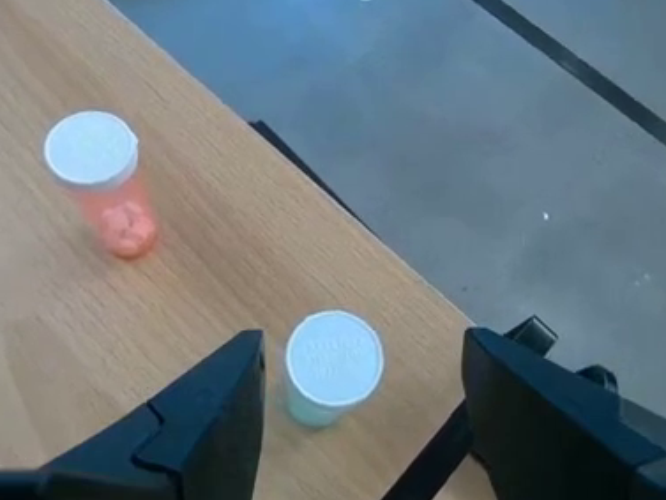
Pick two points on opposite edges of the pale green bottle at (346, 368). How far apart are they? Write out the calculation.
Actual span ≈ 2.6 cm
Endpoints: (285, 368), (384, 368)
Span in the image = 384 - 285 = 99 px
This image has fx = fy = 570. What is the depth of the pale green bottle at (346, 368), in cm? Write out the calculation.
Depth = focal length * actual span / span in the image = 570 * 2.6 / 99 = 15.0 cm
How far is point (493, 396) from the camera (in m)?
0.09
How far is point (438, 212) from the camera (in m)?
1.41
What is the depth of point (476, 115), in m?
1.55
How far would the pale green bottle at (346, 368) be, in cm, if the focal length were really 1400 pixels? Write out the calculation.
Depth = focal length * actual span / span in the image = 1400 * 2.6 / 99 = 36.8 cm
